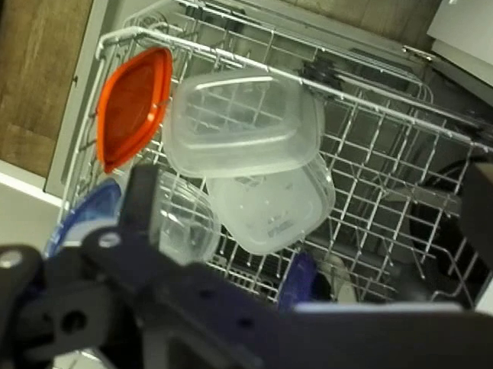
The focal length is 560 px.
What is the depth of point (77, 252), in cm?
11.9
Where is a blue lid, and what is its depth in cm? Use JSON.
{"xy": [95, 206], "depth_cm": 79.1}
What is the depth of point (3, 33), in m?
1.42
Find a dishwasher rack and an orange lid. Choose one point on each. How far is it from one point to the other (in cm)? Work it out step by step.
Dishwasher rack: pixel (394, 139), depth ≈ 79.3 cm
Orange lid: pixel (133, 100), depth ≈ 77.7 cm
Offset in the image plane ≈ 37.2 cm
Depth offset = 79.3 - 77.7 = 1.6 cm
Distance = sqrt(offset in the image plane^2 + depth offset^2) = sqrt(37.2^2 + 1.6^2) = 37.2 cm
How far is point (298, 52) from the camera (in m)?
1.19
